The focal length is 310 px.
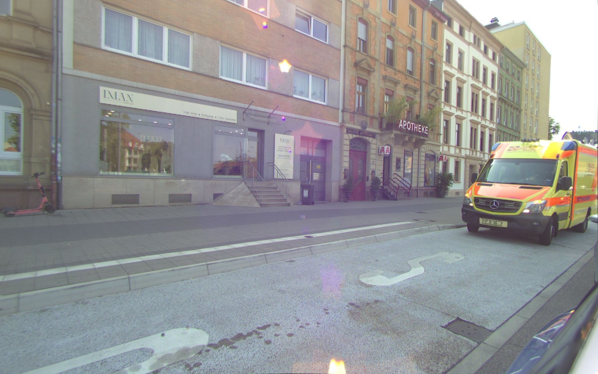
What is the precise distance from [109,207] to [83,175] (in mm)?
1324

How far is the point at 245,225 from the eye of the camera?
333 inches

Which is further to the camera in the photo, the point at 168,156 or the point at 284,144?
the point at 284,144

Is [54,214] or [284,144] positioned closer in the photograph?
[54,214]

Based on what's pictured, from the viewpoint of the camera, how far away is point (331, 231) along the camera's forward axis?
7205 millimetres

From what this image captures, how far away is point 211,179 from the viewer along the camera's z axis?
13507 mm

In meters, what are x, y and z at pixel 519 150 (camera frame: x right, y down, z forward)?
(6.40, -0.90, 8.79)

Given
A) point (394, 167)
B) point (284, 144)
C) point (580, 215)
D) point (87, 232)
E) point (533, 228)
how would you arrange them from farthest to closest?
point (394, 167)
point (284, 144)
point (580, 215)
point (533, 228)
point (87, 232)

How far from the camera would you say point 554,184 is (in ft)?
24.9

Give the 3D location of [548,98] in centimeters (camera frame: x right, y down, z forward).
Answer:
(4085, -1322, 4985)

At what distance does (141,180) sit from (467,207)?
36.2 feet

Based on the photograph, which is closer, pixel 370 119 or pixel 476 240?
pixel 476 240

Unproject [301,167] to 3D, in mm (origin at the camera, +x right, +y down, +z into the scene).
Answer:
(377, -855, 17658)

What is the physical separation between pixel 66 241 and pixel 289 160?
446 inches

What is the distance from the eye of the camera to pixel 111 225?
7.59 m

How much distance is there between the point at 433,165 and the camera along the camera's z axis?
2661cm

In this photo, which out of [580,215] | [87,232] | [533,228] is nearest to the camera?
[87,232]

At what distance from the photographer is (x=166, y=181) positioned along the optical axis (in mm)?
12306

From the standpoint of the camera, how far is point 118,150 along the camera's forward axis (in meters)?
20.6

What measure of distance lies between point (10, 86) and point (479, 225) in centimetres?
1468

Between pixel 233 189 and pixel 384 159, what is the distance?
477 inches

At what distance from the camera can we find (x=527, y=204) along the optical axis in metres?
7.36

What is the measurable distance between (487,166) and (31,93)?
46.4ft
